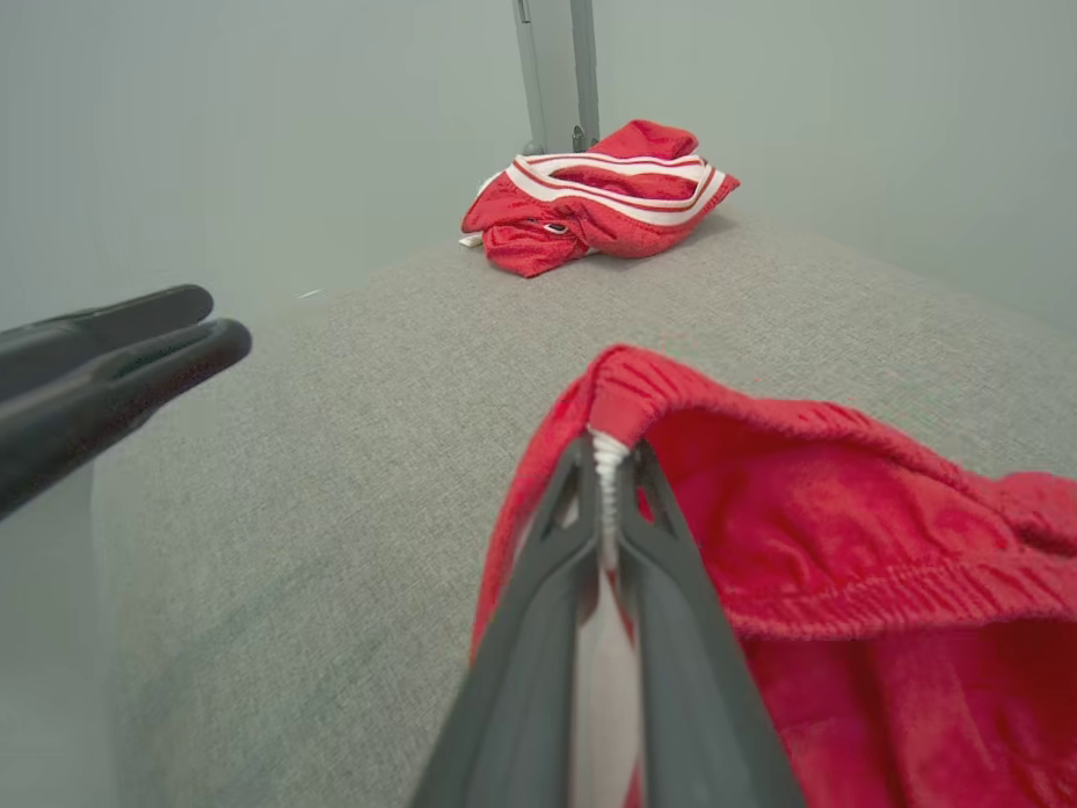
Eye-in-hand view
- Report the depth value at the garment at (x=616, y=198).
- around 39.0 cm
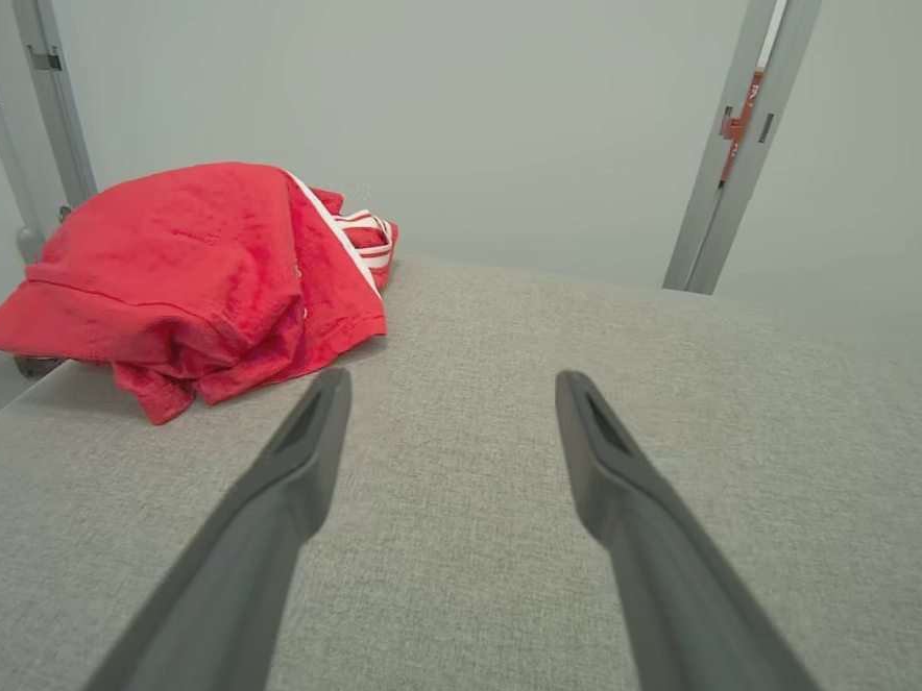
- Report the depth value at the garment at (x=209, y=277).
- around 28.2 cm
